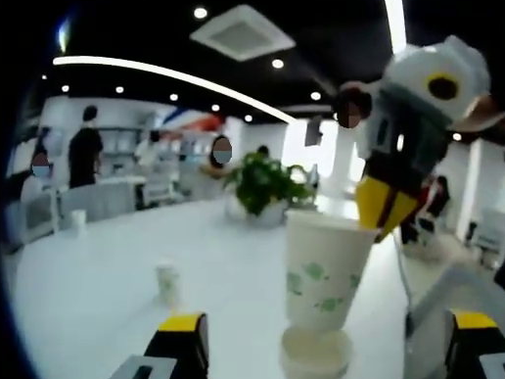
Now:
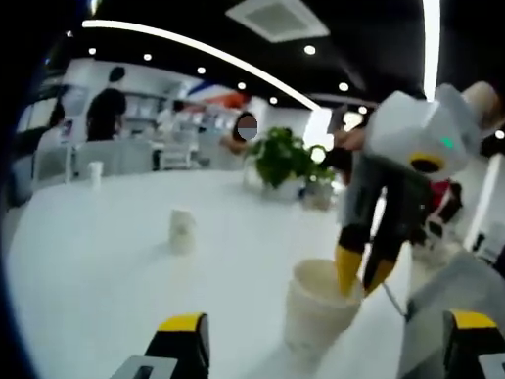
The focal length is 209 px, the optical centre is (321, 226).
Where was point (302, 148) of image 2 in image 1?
[280, 170]
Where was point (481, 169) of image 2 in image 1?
[464, 158]
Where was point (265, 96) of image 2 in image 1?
[240, 115]
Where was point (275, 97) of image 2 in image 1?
[249, 115]
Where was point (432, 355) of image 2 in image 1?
[433, 370]
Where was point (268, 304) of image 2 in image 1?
[264, 347]
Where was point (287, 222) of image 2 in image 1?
[274, 251]
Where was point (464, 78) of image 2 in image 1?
hidden
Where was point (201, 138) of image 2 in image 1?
[181, 166]
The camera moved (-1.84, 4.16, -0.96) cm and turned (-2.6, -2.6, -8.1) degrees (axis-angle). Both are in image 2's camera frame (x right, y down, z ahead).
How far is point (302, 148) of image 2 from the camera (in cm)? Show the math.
In image 1: (280, 170)
Lens distortion: small
Corrected for the turn = (280, 170) rotated by (2.6, 2.6, 8.1) degrees = (298, 156)
Parallax in y = 156 - 148 = 8 px, too small to triangulate
Depth by eye ≈ 81.3 cm
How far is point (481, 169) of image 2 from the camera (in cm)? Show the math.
In image 1: (464, 158)
Lens distortion: too large to triangulate
Depth by eye ≈ 400.7 cm
